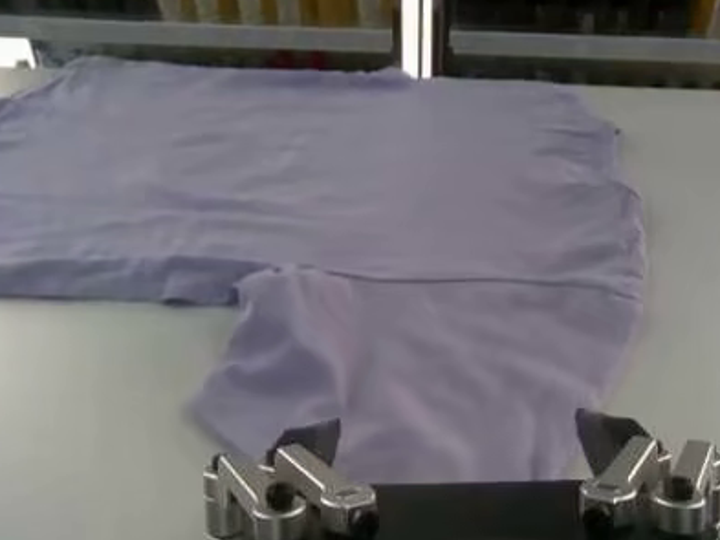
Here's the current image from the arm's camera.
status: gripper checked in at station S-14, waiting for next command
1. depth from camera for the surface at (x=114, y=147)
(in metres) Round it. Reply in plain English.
The camera is 0.52 m from the surface at (x=114, y=147).
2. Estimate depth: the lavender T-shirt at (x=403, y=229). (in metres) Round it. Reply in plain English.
The depth is 0.39 m.
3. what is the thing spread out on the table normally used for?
wearing on the upper body
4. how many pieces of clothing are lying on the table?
there is one piece of clothing on the table.
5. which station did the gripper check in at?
the gripper checked in at station S-14.
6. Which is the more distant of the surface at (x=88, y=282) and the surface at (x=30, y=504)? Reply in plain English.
the surface at (x=88, y=282)
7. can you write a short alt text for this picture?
a lavender t-shirt lies spread out on a pale table in front of a robot gripper.
